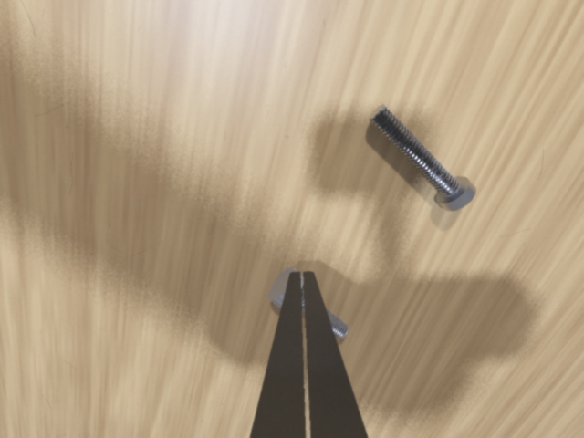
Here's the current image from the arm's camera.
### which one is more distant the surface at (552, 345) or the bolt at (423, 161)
Farther: the surface at (552, 345)

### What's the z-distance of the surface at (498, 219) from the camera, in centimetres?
Roughly 15.3 centimetres.

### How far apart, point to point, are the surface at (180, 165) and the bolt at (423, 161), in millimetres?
approx 103 millimetres

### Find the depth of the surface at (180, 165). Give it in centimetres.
I'd estimate 14.3 centimetres.

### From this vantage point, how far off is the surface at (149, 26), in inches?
Somewhere near 4.8 inches.

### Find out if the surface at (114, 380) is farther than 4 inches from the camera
yep

